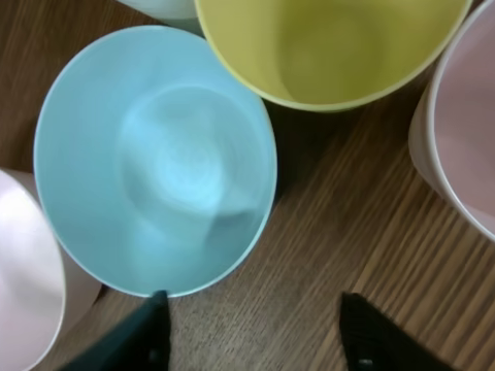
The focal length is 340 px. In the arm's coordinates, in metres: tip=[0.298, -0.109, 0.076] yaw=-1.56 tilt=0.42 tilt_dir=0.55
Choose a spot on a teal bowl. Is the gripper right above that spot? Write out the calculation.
Teal bowl: pixel (156, 148)
Going straight down, the gripper lands at: (301, 238)
Error right in the image ≈ -0.086 m
Error up in the image ≈ 0.048 m
Image right, in the arm's axes = (cos(yaw), sin(yaw)) = (cos(-1.56), sin(-1.56)) = (0.011, -1.000)
Image up, in the arm's axes = (-sin(yaw), cos(yaw)) = (1.000, 0.011)
Move = error right × image right + error up × image up = -0.086 × (0.011, -1.000) + 0.048 × (1.000, 0.011) = (0.047, 0.087) m
Goal = tip + move = (0.298, -0.109) + (0.047, 0.087) = (0.345, -0.022) m
Distance to move = √(0.047² + 0.087²) = 0.099 m
Lined up (within 0.02 m)? 0.099 ≥ 0.02, so no
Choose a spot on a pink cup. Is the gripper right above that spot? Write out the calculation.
Pink cup: pixel (15, 292)
Going straight down, the gripper lands at: (301, 238)
Error right in the image ≈ -0.197 m
Error up in the image ≈ -0.051 m
Image right, in the arm's axes = (cos(yaw), sin(yaw)) = (cos(-1.56), sin(-1.56)) = (0.011, -1.000)
Image up, in the arm's axes = (-sin(yaw), cos(yaw)) = (1.000, 0.011)
Move = error right × image right + error up × image up = -0.197 × (0.011, -1.000) + (-0.051) × (1.000, 0.011) = (-0.053, 0.196) m
Goal = tip + move = (0.298, -0.109) + (-0.053, 0.196) = (0.245, 0.087) m
Distance to move = √((-0.053)² + 0.196²) = 0.203 m
Lined up (within 0.02 m)? 0.203 ≥ 0.02, so no
